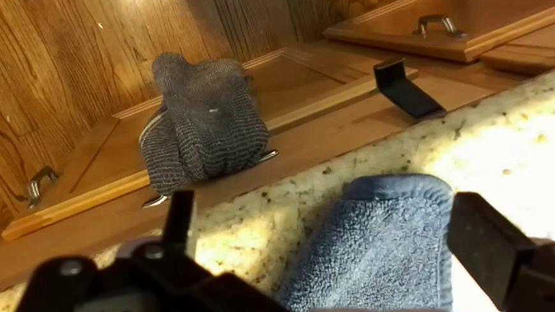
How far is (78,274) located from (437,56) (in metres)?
0.55

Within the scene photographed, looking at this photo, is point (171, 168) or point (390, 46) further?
point (390, 46)

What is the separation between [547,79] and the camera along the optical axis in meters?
0.31

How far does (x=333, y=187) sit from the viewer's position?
0.29 meters

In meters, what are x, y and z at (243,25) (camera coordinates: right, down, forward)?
(-0.086, -0.321, 1.161)

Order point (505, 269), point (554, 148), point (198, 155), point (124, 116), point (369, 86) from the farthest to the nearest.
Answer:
point (124, 116), point (369, 86), point (198, 155), point (554, 148), point (505, 269)

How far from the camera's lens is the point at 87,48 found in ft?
3.65

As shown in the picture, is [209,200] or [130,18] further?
[130,18]

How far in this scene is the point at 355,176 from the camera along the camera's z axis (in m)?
0.29

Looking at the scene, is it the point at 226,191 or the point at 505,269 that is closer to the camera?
the point at 505,269

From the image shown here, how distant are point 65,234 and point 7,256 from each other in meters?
0.07

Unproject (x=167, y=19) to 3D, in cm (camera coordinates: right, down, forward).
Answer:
(-26.8, -33.2, 112.7)

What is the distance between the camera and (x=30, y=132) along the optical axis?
114.4cm

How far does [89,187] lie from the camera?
1.675ft

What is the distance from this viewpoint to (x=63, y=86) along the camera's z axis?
1.13 m

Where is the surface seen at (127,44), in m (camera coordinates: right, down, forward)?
(-0.368, -0.274, 1.127)

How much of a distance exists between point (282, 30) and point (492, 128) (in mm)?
936

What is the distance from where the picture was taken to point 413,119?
0.36m

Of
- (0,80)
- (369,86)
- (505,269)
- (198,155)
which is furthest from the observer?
(0,80)

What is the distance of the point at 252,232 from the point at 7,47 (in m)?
1.06

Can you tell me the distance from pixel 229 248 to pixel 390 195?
102 mm

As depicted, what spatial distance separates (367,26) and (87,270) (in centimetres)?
87.7

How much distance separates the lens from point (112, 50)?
112.5 cm
